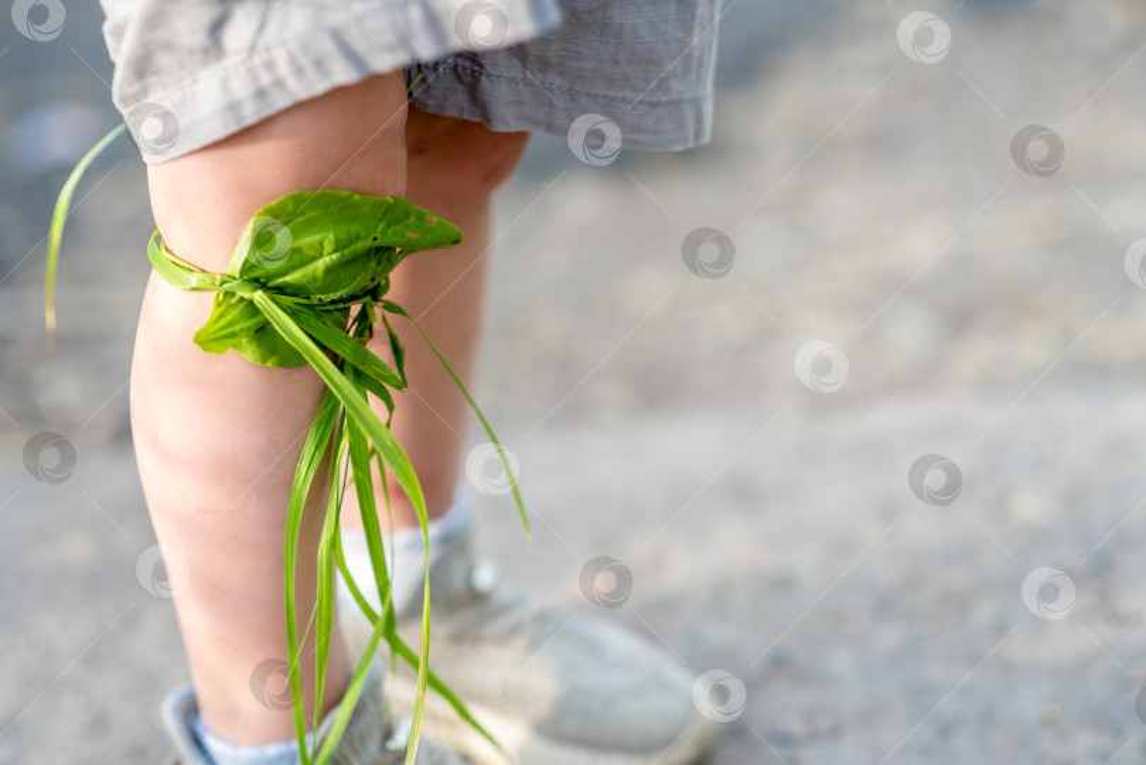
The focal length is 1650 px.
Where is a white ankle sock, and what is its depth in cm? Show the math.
Location: (401, 557)
Opposite edges: (338, 597), (471, 508)
Apparent size = √((471 − 338)² + (597 − 508)²) = 160 px
Real size ≈ 6.2 cm
Distance = focal length × real size ÷ apparent size = 1650 × 6.2 ÷ 160 = 63.9 cm
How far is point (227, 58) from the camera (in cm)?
45.3
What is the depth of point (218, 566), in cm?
51.6
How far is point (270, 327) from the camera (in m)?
0.48
